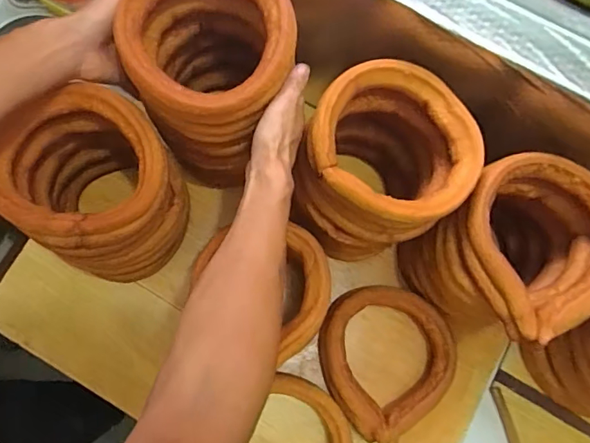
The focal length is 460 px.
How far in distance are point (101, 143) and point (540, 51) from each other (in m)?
0.547

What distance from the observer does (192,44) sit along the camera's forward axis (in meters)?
0.630

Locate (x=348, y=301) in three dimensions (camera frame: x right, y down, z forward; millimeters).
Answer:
(77, 119, 707)

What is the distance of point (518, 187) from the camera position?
0.636m

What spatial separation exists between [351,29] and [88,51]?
1.208 ft

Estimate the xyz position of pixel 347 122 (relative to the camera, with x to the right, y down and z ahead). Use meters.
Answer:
(0.076, -0.148, 0.702)

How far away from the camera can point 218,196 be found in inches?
29.70

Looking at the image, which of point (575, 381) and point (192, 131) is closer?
point (192, 131)

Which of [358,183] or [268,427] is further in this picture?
[268,427]

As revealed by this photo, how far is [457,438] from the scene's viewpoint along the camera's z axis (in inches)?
28.58

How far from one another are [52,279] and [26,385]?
30.3 cm

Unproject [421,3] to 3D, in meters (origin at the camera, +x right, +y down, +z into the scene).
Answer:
(0.136, -0.238, 0.517)

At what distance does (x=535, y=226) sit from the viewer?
70.9 cm

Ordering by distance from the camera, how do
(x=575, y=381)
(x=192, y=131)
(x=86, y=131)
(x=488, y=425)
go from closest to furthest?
(x=192, y=131) → (x=86, y=131) → (x=575, y=381) → (x=488, y=425)

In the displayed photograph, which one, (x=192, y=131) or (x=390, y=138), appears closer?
(x=192, y=131)

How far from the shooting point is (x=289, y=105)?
49.2cm

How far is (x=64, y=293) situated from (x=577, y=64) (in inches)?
28.75

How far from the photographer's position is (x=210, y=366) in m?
0.338

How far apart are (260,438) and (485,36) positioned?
614mm

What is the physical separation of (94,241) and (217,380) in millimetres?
246

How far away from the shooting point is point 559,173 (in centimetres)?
58.3

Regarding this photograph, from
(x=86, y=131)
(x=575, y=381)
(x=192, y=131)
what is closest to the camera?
(x=192, y=131)

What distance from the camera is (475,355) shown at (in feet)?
2.483
